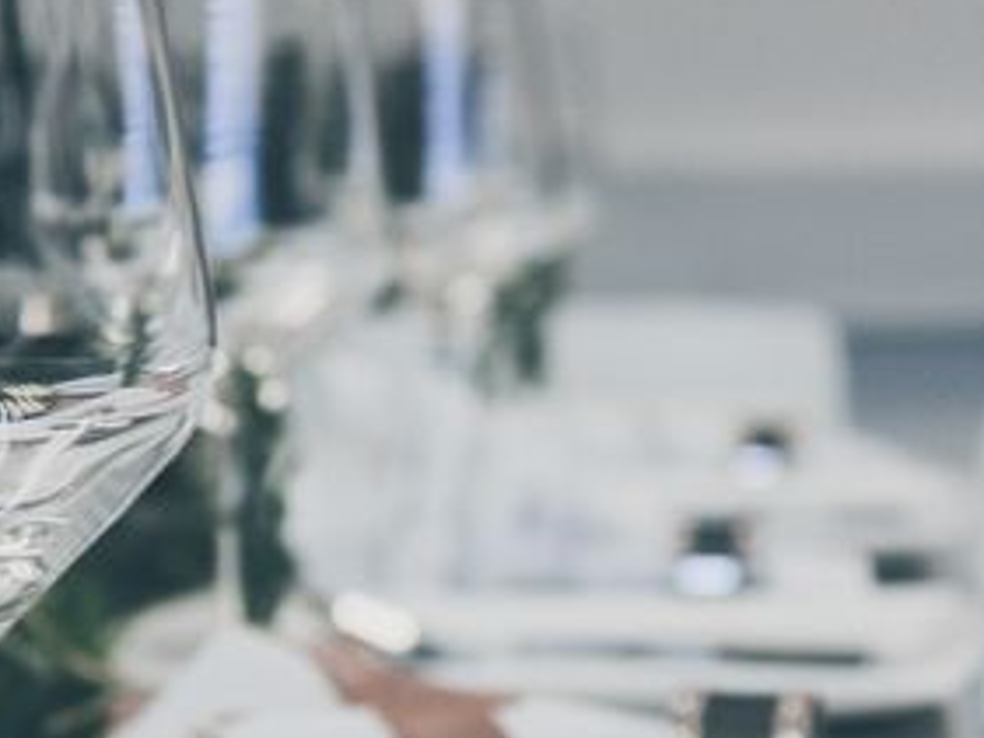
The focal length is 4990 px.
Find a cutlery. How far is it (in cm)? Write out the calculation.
Position in the image: (421, 645)
Opposite edges: (316, 610), (870, 659)
Apparent size = sqrt((870 - 316)^2 + (659 - 610)^2) = 556 px
Real size: about 19.0 cm
Distance = focal length * real size / apparent size = 4990 * 19.0 / 556 = 170.5 cm
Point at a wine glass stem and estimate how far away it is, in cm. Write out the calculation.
Position in the image: (229, 498)
Opposite edges: (229, 369), (232, 624)
Apparent size = sqrt((232 - 229)^2 + (624 - 369)^2) = 255 px
Real size: about 8.8 cm
Distance = focal length * real size / apparent size = 4990 * 8.8 / 255 = 172.2 cm
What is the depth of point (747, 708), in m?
1.460
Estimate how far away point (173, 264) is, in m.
1.167
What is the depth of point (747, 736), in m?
1.442
